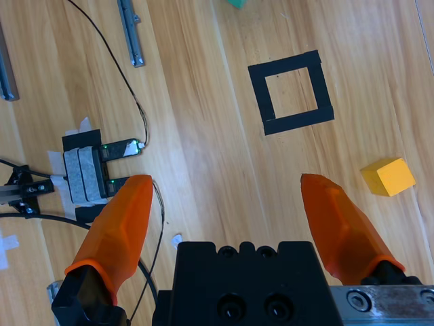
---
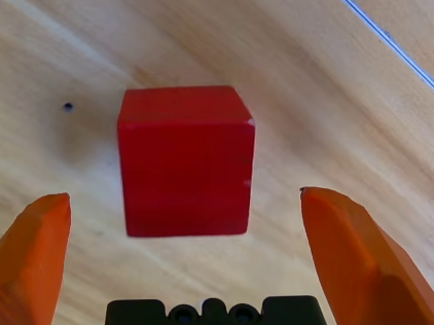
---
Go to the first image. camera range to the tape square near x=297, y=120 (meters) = 0.379
